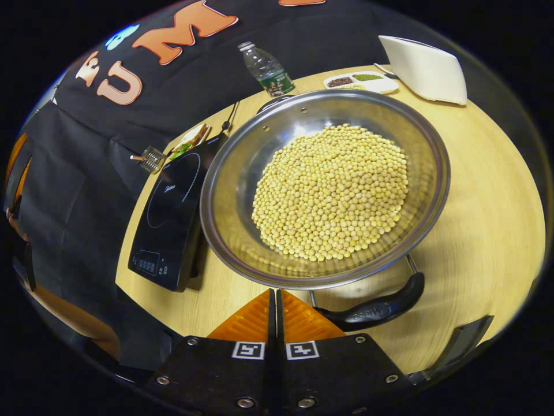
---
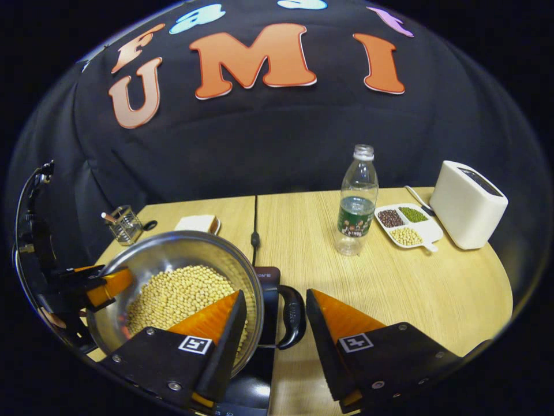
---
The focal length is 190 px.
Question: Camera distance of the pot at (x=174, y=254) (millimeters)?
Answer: 243

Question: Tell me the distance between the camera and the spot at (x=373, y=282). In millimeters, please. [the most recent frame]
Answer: 289

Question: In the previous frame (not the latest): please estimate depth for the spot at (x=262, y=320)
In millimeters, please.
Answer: 87

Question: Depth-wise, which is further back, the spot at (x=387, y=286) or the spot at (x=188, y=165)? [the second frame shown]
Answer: spot at (x=188, y=165)

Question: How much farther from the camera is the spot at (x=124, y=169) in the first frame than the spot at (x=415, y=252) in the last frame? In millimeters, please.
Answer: 431

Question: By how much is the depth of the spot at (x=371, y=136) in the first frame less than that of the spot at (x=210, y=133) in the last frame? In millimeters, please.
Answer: 351

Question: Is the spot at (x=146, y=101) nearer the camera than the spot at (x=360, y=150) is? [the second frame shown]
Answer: no

